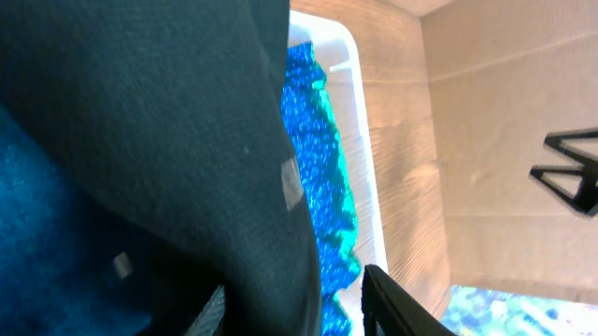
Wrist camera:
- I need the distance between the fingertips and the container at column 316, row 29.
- 21.1 cm
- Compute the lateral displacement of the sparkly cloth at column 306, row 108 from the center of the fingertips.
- right: 0.5 cm
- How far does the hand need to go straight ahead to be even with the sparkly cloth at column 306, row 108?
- 16.6 cm
